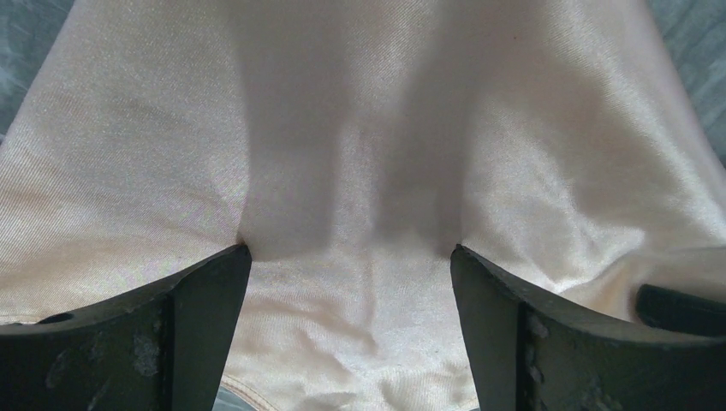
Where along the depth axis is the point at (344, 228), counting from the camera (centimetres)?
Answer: 14.1
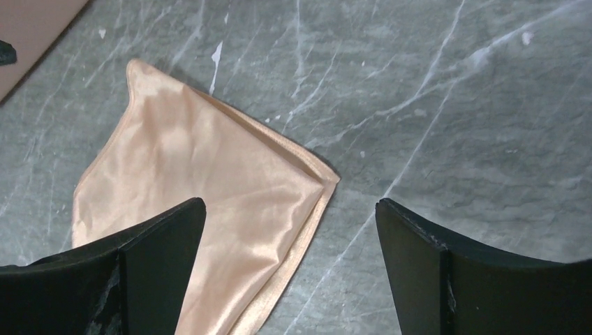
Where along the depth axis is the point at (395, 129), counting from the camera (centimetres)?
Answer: 24.1
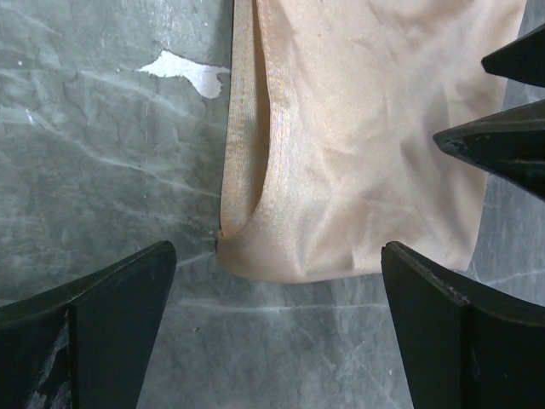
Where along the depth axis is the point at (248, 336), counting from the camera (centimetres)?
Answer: 18.7
